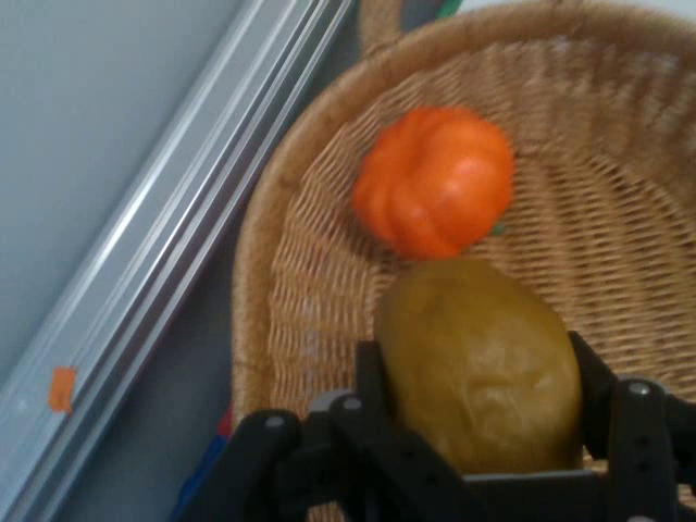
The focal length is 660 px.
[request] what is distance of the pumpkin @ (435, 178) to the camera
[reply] 30.8 cm
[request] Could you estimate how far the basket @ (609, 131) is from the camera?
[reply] 34.6 cm
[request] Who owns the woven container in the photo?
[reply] The photo doesn't show who owns it, so I can't tell.
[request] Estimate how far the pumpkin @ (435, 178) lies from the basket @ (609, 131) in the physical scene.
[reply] 10.7 cm
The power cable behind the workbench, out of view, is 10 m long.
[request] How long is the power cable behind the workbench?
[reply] The power cable is 10 m long.
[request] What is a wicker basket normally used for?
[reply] It is normally used for holding or carrying things.
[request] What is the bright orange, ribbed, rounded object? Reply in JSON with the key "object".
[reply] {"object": "pumpkin"}
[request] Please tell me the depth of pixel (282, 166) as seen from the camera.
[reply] 34.2 cm
